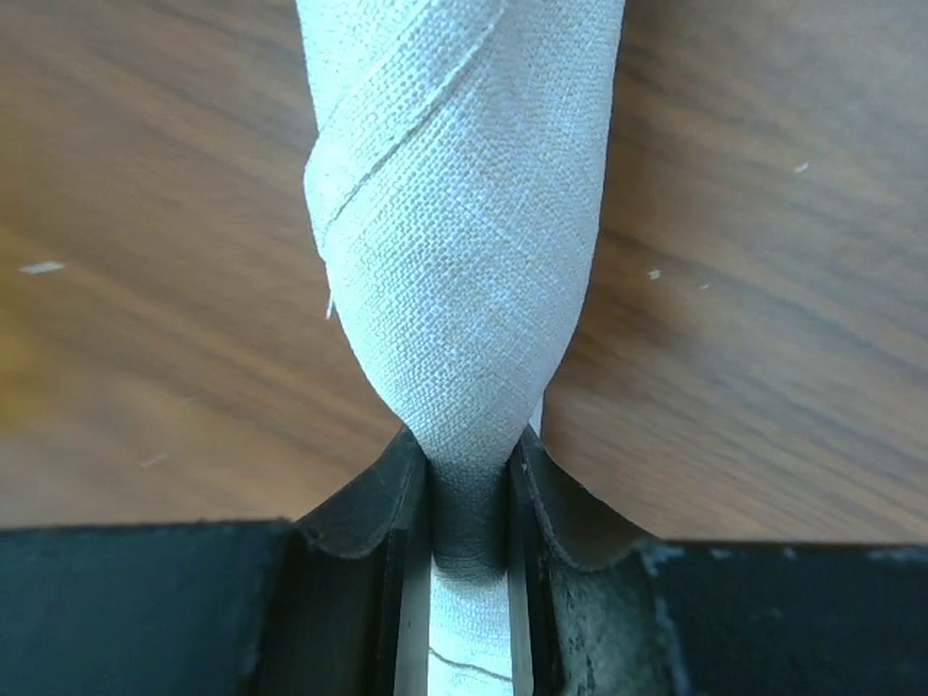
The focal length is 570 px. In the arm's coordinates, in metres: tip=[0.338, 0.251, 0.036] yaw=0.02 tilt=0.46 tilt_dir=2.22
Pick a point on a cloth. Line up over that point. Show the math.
Cloth: pixel (456, 166)
Going straight down, the gripper lands at: (494, 378)
Gap right in the image ≈ 0.007 m, ignoring height (the point only appears left of the landing spot because of the viewpoint)
Gap up in the image ≈ 0.072 m
Image right, in the arm's axes = (cos(yaw), sin(yaw)) = (cos(0.02), sin(0.02)) = (1.000, 0.020)
Image up, in the arm's axes = (-sin(yaw), cos(yaw)) = (-0.020, 1.000)
Move = gap right * image right + gap up * image up = 0.007 * (1.000, 0.020) + 0.072 * (-0.020, 1.000) = (0.006, 0.072) m
New position = tip + move = (0.338, 0.251) + (0.006, 0.072) = (0.344, 0.323) m
Length of the move = sqrt(0.006^2 + 0.072^2) = 0.072 m
Lined up already (within 0.02 m)? 0.072 >= 0.02, so no
